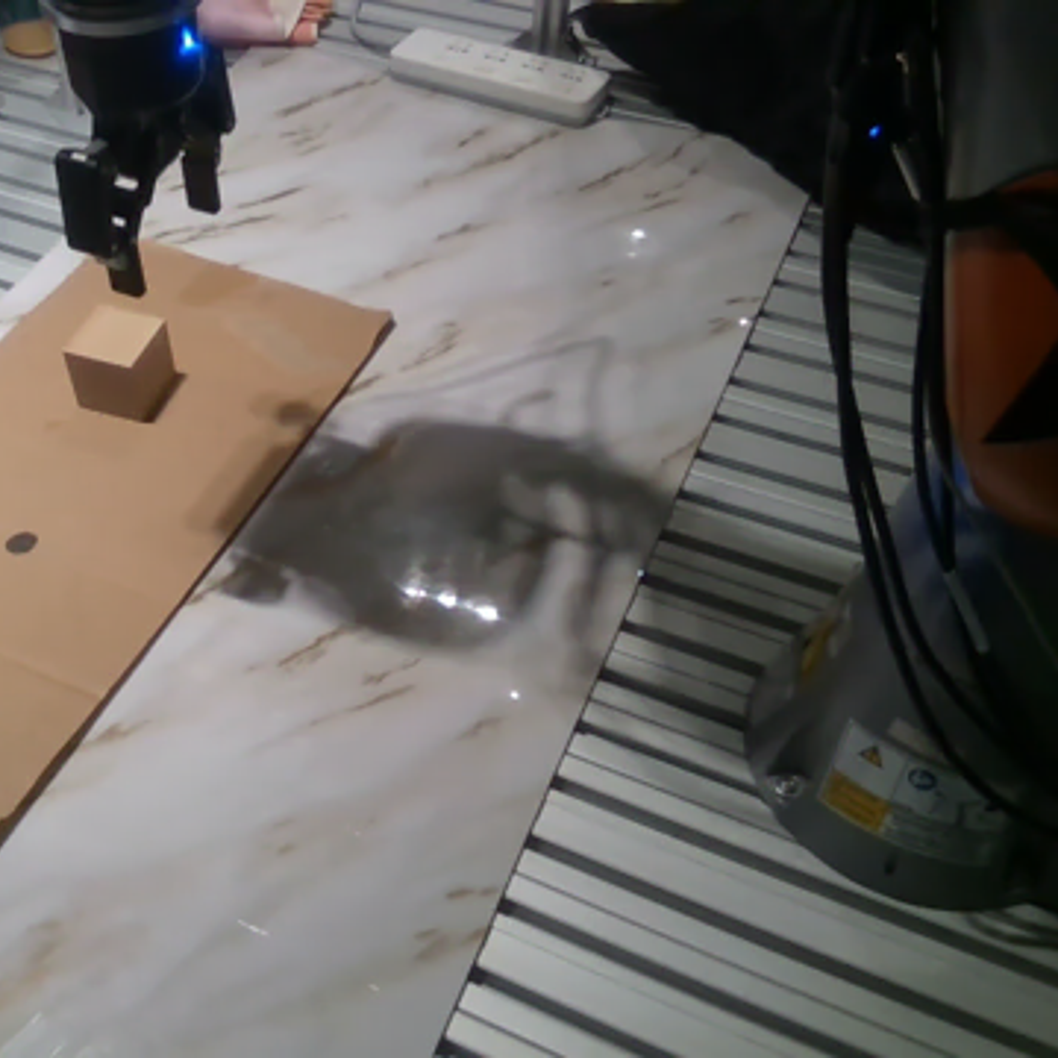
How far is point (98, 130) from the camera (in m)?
0.742
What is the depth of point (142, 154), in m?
0.758
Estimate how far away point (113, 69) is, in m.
0.708
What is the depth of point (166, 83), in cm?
72.1
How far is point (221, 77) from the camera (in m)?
0.808
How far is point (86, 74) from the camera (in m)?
0.718
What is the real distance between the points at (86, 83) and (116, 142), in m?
0.034
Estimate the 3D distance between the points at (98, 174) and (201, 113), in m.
0.139
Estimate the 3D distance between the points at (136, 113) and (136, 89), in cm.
2.4
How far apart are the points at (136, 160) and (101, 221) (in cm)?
4.4
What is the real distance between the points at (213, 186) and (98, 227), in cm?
12.4
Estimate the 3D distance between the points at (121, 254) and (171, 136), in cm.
7.4
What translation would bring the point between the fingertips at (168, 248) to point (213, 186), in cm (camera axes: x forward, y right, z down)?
0.7, 2.7, -4.0
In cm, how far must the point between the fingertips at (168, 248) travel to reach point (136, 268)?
5.2
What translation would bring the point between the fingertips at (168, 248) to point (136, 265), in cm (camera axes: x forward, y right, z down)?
-4.7, -1.3, 2.0
